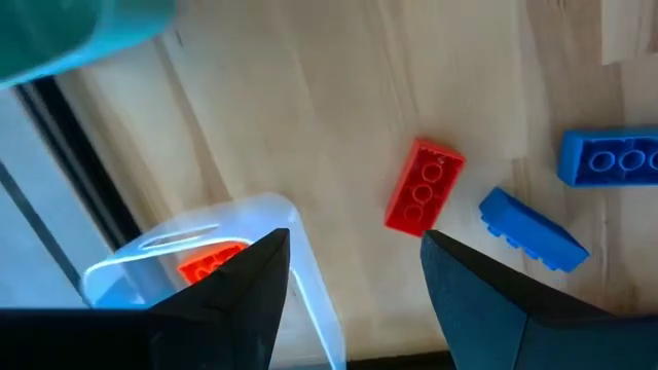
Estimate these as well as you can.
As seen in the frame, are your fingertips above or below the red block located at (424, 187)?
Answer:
The fingertips appear below the red block located at (424, 187) in the frame.
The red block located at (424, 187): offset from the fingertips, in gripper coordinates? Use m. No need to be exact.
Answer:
Move the gripper 0.05m to the right, 0.02m down and 0.11m forward.
